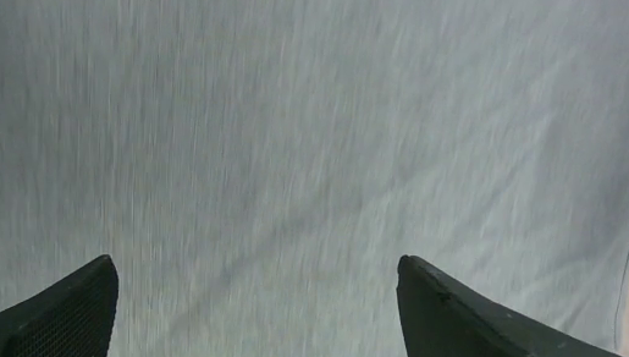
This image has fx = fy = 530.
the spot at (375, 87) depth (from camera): 25 centimeters
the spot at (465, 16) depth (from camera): 29 centimeters
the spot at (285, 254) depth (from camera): 24 centimeters
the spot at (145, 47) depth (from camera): 19 centimeters
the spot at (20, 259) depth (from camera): 17 centimeters
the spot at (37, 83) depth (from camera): 17 centimeters
